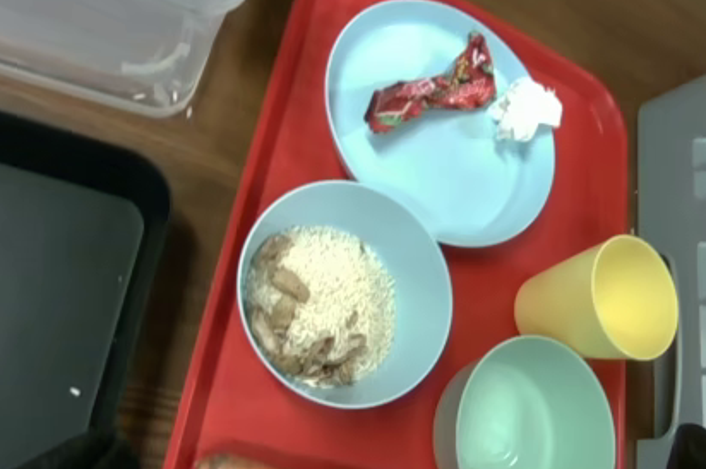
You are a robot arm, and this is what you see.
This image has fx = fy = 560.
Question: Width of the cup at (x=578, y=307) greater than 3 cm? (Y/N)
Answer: Y

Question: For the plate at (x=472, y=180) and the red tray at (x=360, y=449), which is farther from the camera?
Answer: Farther: the plate

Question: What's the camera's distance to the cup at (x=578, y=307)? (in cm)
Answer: Its depth is about 32.6 cm.

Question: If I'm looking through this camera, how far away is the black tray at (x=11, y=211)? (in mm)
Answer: I'd say 262 mm.

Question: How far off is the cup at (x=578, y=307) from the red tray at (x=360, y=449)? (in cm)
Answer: The distance is about 15.0 cm.

